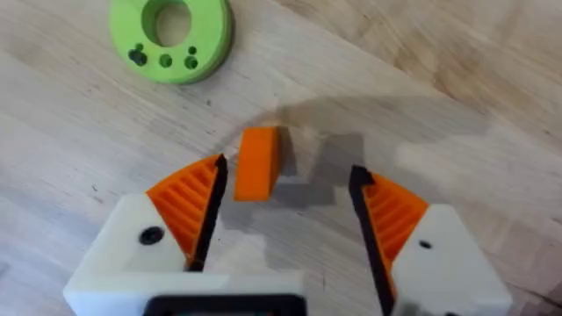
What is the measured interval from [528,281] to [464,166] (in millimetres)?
109

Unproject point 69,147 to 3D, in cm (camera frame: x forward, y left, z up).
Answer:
(27.0, 18.1, 0.4)

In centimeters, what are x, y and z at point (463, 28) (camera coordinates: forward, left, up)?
(24.5, -13.6, 9.5)

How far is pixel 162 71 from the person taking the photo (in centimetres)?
24.0

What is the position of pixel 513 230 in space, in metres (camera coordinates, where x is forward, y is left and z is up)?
(0.258, -0.184, -0.062)

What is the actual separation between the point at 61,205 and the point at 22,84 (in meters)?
0.11

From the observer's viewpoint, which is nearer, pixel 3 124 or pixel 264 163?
pixel 264 163

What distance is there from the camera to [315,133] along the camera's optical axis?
258 millimetres

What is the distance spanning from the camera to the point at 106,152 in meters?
0.27

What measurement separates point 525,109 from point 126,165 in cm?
32.2

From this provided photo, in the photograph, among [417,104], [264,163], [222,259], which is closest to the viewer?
[264,163]

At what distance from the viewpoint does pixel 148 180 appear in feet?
0.88

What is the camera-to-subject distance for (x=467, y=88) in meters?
0.25

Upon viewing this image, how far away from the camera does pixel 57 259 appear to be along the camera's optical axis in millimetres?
280

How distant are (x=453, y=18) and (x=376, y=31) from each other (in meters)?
0.06

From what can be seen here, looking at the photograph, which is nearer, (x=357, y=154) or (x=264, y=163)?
(x=264, y=163)

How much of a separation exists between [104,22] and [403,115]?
25.0 cm

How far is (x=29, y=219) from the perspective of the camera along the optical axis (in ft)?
0.91

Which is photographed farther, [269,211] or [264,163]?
[269,211]

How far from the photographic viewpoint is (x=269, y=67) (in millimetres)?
255

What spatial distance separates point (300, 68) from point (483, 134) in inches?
6.00

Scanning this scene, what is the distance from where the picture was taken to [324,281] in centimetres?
27.0

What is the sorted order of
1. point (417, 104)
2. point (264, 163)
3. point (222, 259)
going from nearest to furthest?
1. point (264, 163)
2. point (417, 104)
3. point (222, 259)
